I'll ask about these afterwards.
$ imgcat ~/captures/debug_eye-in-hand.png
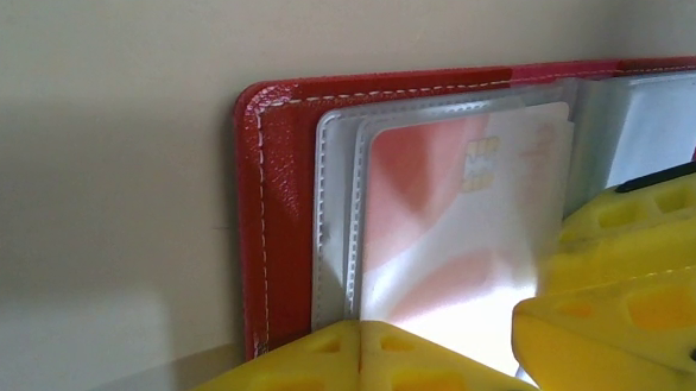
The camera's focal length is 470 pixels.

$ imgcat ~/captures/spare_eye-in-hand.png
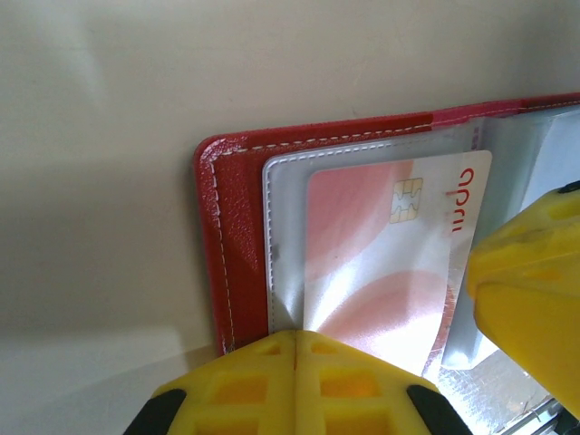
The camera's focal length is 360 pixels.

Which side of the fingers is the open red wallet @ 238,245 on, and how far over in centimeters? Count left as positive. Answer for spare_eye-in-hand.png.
1.3
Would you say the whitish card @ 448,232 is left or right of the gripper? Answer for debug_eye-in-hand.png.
right
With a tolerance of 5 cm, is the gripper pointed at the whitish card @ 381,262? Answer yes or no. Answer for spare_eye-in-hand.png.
Yes.
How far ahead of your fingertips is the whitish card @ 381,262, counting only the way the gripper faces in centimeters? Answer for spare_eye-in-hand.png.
1.2
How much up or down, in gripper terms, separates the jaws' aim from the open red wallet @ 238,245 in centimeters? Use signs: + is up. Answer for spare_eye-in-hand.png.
3.4
